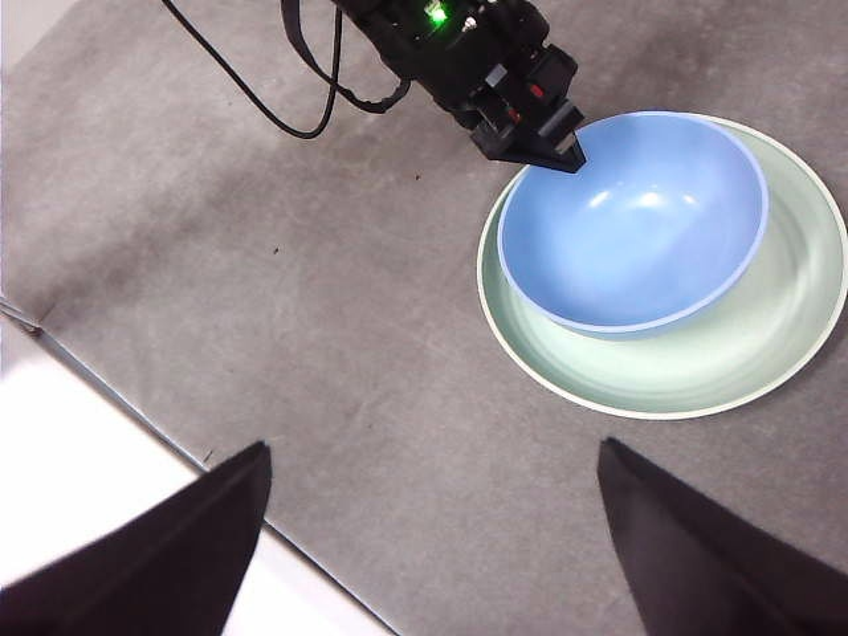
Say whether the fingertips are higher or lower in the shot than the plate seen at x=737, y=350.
Lower
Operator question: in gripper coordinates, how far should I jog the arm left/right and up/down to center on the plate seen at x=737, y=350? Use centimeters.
Right by 16.3 cm and down by 6.3 cm
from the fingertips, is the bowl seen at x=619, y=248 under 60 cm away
Yes
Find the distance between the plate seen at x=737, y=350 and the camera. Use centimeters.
Approximately 32.5 cm
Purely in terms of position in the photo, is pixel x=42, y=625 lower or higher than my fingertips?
Lower
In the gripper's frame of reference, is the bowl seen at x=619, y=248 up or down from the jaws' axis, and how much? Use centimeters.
Down by 2.3 cm
